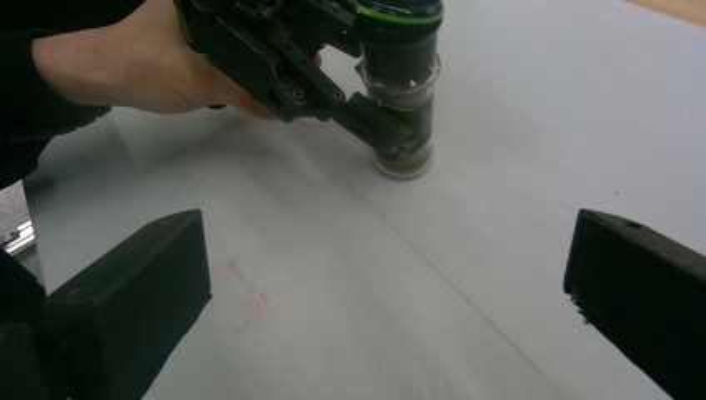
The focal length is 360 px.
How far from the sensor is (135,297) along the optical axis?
2.47 inches

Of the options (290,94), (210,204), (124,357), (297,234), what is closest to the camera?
(124,357)

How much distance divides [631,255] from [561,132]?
20.3cm

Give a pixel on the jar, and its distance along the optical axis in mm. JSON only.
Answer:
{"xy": [403, 100], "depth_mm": 186}

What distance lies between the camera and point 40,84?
206mm

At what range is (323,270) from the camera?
214mm

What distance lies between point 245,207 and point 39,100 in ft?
0.434

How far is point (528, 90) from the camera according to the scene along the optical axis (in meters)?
0.273

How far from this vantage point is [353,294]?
0.204 meters

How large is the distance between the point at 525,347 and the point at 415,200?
3.98 inches

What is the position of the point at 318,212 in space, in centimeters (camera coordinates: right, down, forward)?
(-2.2, 0.8, 23.7)

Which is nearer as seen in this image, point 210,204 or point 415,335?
point 415,335

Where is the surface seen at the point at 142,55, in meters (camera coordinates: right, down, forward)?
(-0.114, -0.078, 0.196)

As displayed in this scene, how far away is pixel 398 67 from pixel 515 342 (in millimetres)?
146

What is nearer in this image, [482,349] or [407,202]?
[482,349]

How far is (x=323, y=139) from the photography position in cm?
27.3

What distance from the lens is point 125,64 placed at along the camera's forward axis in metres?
0.198

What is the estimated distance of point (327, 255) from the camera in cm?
21.9
